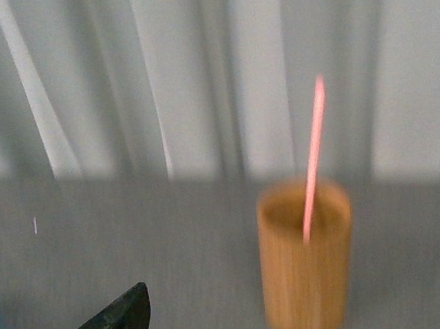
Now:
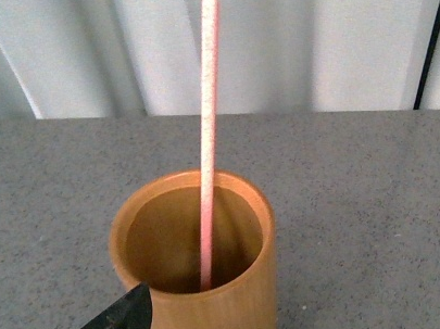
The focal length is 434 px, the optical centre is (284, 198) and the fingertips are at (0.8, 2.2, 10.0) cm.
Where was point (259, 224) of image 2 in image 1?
[342, 217]
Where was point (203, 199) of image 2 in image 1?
[306, 208]
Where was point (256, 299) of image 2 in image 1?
[336, 270]
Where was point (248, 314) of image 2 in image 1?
[330, 279]
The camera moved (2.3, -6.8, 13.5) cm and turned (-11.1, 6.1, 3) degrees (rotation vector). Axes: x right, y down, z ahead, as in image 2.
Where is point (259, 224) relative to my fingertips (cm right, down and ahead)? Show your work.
Match in image 1: (342, 217)
Lens distortion: small
With the camera's turn undone = (342, 217) rotated by (11.1, -6.1, -3) degrees = (294, 131)
Parallax in y = 131 - 224 = -93 px
Pixels from centre = 131 - 198 = -67 px
Depth = (focal length * move down - pixels from centre * move ahead) / parallax = (434 * (-6.8) - (-67) * 13.5) / (-93) = (-2951.2 - (-904.5)) / (-93) = -2046.7 / (-93) = 22.0 cm
Right of the camera = (x - centre x) * depth / focal length = (259 - 284) * 22.0 / 434 = -1.3 cm
Down from the camera = (y - centre y) * depth / focal length = (224 - 198) * 22.0 / 434 = 1.3 cm
Offset = (right, down, depth) - fingertips = (-1.3, 1.3, 22.0) - (0.8, 2.2, 10.0) = (-2.1, -0.9, 12.0) cm
Would closing now pinch that exact spot? no
